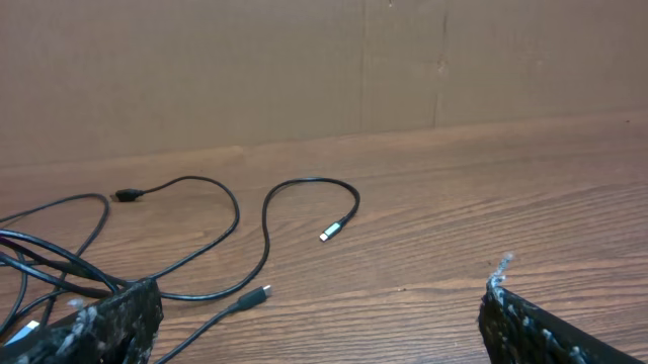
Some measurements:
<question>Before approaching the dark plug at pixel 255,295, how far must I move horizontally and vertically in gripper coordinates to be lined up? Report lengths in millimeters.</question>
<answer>left: 62 millimeters and down: 147 millimeters</answer>
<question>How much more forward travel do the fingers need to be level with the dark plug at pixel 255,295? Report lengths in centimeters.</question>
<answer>14.7 centimeters</answer>
